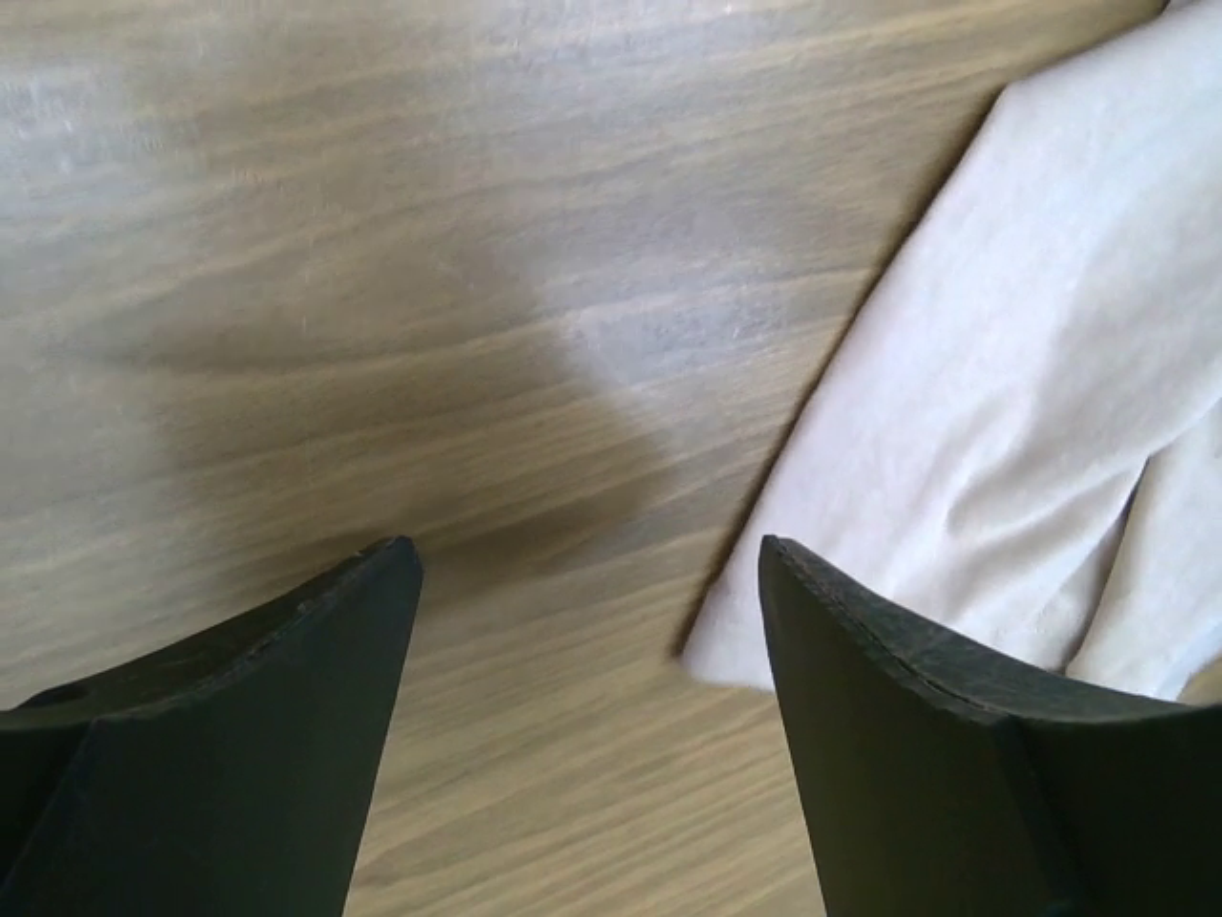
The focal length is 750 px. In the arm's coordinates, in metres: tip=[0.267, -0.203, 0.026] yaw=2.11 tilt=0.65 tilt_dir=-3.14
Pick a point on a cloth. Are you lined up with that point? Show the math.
Cloth: pixel (1003, 453)
Going straight down, the gripper lands at: (566, 525)
Error right in the picture: about 0.127 m
Error up in the picture: about 0.000 m
Picture right, in the arm's axes = (cos(yaw), sin(yaw)) = (cos(2.11), sin(2.11)) = (-0.513, 0.858)
Picture up, in the arm's axes = (-sin(yaw), cos(yaw)) = (-0.858, -0.513)
Move = error right * picture right + error up * picture up = 0.127 * (-0.513, 0.858) + 0.000 * (-0.858, -0.513) = (-0.065, 0.109) m
New position = tip + move = (0.267, -0.203) + (-0.065, 0.109) = (0.202, -0.094) m
Length of the move = sqrt((-0.065)^2 + 0.109^2) = 0.127 m
Lined up (within 0.02 m)? 0.127 >= 0.02, so no
